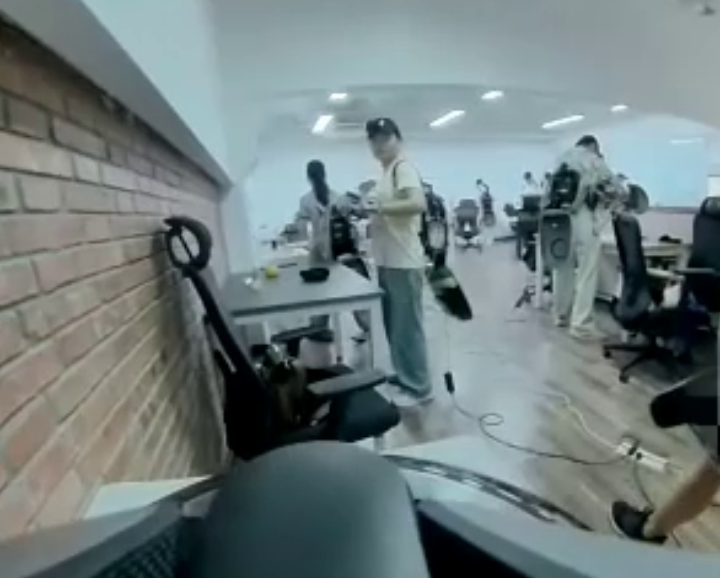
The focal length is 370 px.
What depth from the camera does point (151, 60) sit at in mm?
640

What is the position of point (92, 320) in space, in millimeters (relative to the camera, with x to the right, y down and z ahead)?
(-459, 47, 535)

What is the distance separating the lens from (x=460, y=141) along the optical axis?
16.749 ft

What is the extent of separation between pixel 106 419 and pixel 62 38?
2.021 ft

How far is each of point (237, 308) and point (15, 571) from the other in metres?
1.574

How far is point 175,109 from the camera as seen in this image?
2.765 feet

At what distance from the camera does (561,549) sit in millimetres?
68

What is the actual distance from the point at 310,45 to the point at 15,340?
3020mm

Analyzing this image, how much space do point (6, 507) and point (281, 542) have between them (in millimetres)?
411

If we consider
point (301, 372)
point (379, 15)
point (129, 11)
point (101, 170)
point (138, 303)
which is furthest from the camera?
point (379, 15)

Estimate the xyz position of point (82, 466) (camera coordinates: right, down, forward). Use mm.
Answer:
(-399, 255, 408)

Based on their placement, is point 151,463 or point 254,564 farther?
point 151,463

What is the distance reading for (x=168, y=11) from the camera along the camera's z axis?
842 millimetres

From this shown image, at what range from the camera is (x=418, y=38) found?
2823mm

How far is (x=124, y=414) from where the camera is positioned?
58.9 centimetres

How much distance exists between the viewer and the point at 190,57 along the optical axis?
1.167 m

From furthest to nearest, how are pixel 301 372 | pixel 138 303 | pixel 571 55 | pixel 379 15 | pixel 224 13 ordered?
1. pixel 571 55
2. pixel 379 15
3. pixel 224 13
4. pixel 301 372
5. pixel 138 303

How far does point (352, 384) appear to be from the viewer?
1055 mm

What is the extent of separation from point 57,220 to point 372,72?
2.893 meters

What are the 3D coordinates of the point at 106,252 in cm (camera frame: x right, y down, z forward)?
(-50.1, -8.5, 63.7)

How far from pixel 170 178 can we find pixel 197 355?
2.226 feet

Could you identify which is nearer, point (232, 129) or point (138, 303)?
point (138, 303)

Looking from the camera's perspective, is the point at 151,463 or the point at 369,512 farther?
the point at 151,463
